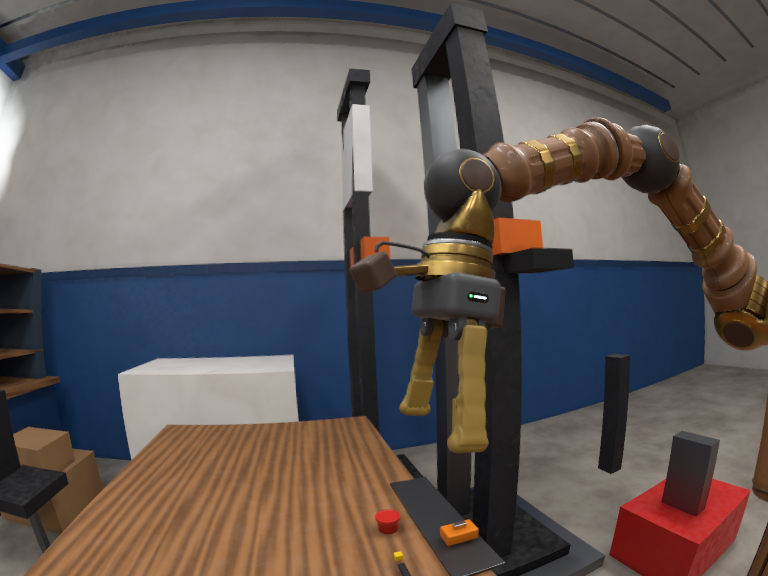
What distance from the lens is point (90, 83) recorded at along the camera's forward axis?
2873 millimetres

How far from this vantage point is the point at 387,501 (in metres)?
1.089

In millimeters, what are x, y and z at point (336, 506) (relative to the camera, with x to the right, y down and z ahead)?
(-156, 715, 1060)

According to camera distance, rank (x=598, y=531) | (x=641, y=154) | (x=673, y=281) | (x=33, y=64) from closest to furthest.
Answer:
(x=641, y=154), (x=598, y=531), (x=33, y=64), (x=673, y=281)

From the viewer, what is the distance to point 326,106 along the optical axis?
11.720ft

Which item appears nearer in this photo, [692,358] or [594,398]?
[594,398]

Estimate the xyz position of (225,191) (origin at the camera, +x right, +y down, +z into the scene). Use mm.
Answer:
(-1537, -936, 3279)

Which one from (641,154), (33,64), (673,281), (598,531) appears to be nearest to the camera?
(641,154)

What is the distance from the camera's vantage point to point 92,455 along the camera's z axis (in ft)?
6.972

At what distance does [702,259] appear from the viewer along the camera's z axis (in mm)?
396

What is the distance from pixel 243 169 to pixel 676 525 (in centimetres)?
424.9

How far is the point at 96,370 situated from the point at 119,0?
4002 millimetres

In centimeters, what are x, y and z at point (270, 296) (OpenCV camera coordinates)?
(-106.1, 7.9, 334.5)

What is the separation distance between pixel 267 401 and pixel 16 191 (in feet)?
12.780

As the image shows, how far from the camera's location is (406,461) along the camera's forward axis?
10.073ft

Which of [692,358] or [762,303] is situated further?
[692,358]

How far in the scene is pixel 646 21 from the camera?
9.845 ft

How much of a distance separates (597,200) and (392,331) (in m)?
3.424

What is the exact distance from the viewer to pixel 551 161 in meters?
0.321

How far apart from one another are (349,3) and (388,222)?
2.457 m

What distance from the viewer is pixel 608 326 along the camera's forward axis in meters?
4.383

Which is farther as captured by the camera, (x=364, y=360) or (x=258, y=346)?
(x=258, y=346)

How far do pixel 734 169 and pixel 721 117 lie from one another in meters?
1.029
